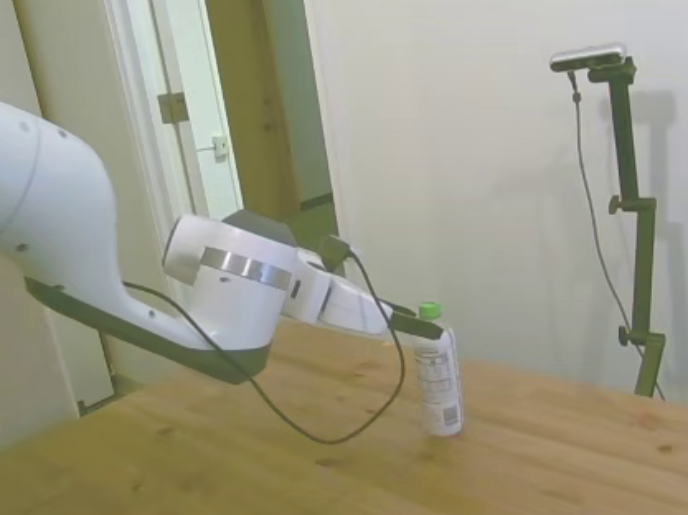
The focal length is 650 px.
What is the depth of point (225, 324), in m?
0.64
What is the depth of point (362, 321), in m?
0.74
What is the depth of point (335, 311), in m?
0.74
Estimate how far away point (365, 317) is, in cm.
74.1
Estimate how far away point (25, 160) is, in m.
0.47
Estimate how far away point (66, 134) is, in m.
0.51
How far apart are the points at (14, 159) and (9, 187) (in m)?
0.02
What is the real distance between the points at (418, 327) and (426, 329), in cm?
1.3
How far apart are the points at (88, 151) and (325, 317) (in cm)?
31.9
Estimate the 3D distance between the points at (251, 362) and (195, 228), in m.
0.17
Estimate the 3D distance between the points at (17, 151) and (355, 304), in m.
0.38
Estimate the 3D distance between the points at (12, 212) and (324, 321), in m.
0.35
